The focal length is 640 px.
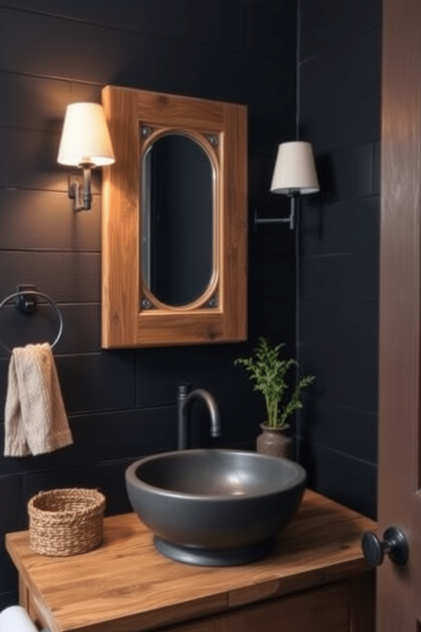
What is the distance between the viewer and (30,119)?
1.61 m

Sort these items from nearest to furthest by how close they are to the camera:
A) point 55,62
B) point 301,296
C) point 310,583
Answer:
point 310,583 → point 55,62 → point 301,296

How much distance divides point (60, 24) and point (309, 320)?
108 centimetres

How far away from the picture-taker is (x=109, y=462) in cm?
173

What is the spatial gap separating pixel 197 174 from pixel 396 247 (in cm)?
87

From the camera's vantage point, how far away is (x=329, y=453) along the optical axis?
191 centimetres

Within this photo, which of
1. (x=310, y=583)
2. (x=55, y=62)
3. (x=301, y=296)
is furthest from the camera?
(x=301, y=296)

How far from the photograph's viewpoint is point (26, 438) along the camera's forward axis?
5.04 feet

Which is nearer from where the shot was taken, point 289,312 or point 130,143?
point 130,143

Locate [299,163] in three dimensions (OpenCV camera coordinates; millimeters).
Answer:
(245, -422, 1805)

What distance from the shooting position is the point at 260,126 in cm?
195

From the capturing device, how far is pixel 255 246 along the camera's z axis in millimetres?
1956

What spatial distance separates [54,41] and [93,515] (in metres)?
1.17

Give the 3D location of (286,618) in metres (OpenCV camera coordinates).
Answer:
(0.16, 0.65, 1.37)

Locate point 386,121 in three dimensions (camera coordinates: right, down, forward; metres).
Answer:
(0.30, -0.33, 1.10)

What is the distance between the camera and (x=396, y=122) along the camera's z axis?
107 cm

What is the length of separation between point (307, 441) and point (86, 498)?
74 cm

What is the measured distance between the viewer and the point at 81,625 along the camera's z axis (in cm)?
112

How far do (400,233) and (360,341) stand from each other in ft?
2.51

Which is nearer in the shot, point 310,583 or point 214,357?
point 310,583

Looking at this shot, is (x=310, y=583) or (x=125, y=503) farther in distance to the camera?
(x=125, y=503)

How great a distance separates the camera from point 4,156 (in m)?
1.58

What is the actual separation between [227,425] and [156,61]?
3.44 feet
